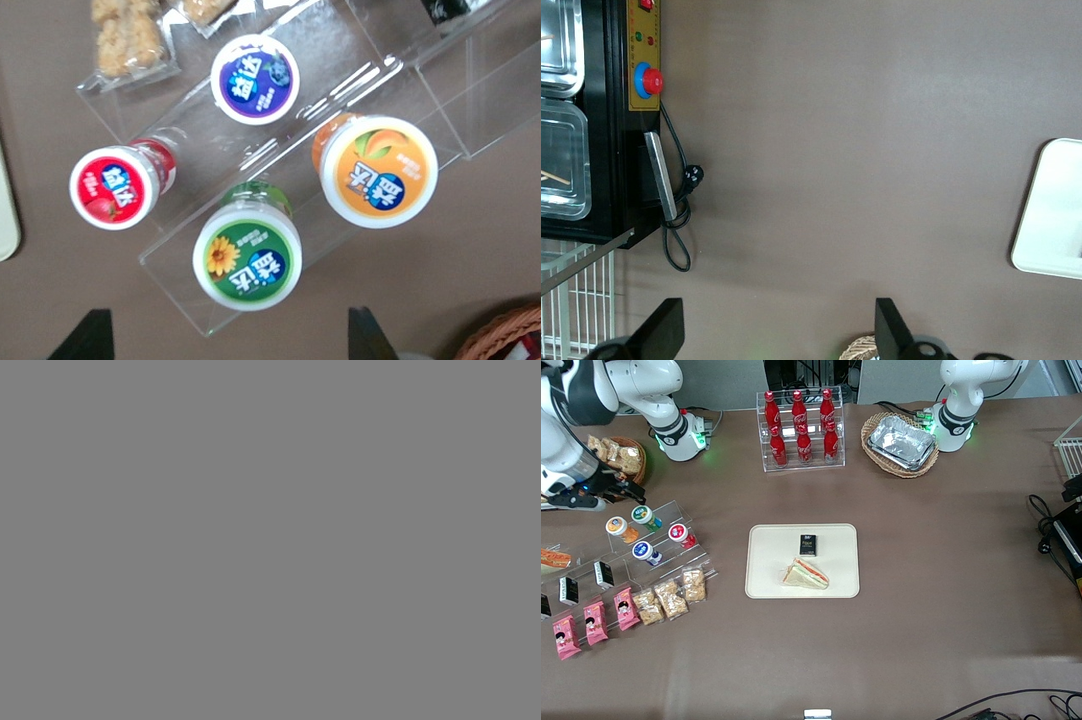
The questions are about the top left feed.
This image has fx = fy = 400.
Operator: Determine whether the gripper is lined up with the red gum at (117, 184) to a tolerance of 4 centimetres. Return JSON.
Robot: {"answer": false}
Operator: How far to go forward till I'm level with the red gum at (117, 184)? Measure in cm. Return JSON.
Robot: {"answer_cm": 11.2}
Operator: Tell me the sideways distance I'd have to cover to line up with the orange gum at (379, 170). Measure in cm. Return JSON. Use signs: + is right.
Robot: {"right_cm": 6.7}
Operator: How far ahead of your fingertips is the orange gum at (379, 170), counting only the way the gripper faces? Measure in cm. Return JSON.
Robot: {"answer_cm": 4.4}
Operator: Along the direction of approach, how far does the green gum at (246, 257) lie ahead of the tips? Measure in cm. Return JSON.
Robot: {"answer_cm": 4.9}
